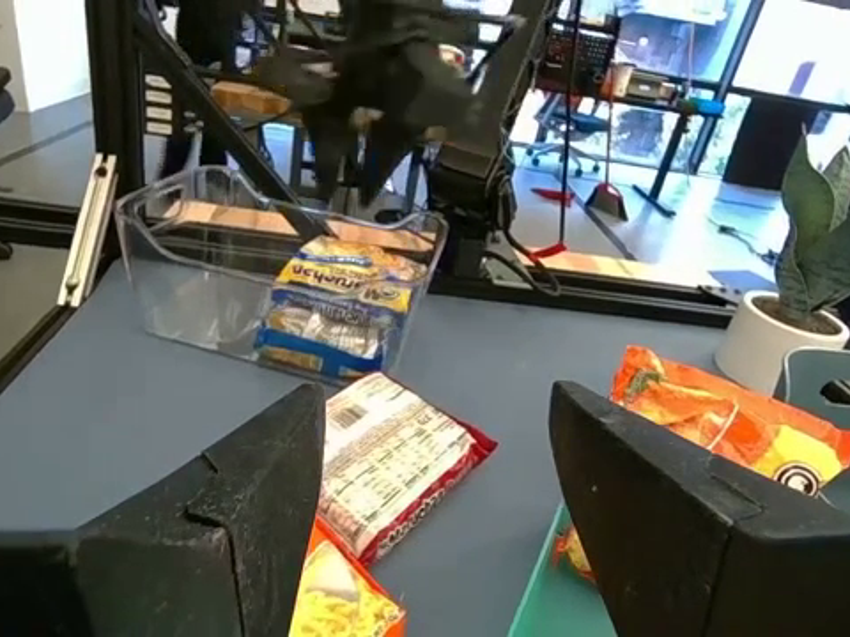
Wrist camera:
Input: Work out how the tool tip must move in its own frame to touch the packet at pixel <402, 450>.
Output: left by 0.6 centimeters, down by 15.4 centimeters and forward by 21.8 centimeters
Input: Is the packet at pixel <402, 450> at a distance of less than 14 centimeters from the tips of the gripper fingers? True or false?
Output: false
